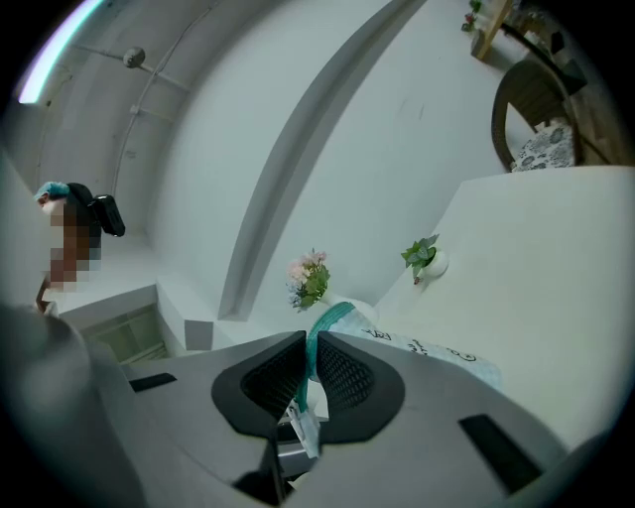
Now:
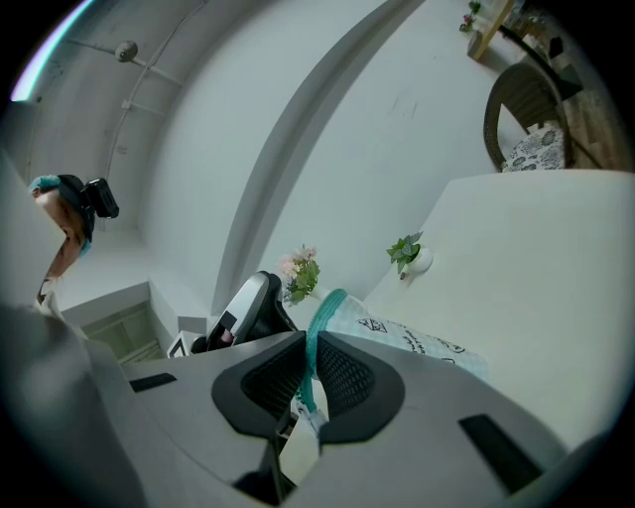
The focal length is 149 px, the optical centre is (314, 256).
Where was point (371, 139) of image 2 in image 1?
[380, 142]
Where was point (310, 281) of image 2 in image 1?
[319, 286]
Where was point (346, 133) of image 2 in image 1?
[355, 136]
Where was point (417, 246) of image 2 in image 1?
[433, 249]
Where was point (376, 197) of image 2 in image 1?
[386, 201]
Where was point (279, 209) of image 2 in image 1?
[288, 213]
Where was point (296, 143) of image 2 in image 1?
[304, 147]
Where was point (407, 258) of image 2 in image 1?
[422, 262]
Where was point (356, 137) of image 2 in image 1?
[365, 140]
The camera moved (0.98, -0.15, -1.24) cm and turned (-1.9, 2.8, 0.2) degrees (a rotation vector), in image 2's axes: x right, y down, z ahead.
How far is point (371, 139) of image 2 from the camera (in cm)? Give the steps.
Same point in image 1: (380, 142)
Lens distortion: too large to triangulate
Estimated depth ~ 57.5 cm
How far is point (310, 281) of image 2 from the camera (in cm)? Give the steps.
Same point in image 1: (319, 286)
Lens distortion: small
Without the rotation = (319, 286) rotated by (1.9, -2.8, -0.2) degrees = (312, 281)
Parallax in x = 312 - 310 = 2 px, too small to triangulate
Estimated depth ~ 48.1 cm
